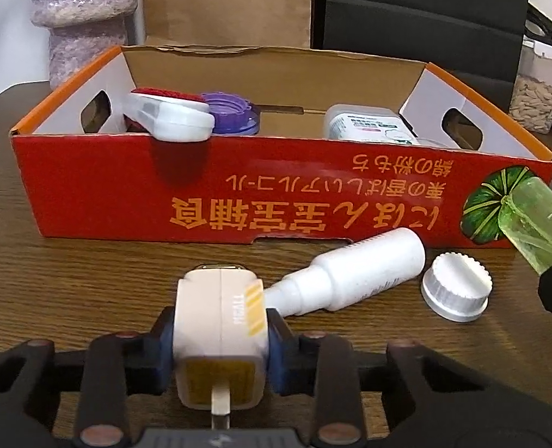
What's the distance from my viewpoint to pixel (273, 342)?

12.2 cm

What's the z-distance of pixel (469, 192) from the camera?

21.7 cm

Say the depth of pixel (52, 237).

21.9 cm

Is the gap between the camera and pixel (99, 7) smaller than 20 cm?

No

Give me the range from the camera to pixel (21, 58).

48.6 cm

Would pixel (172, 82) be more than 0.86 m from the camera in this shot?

No

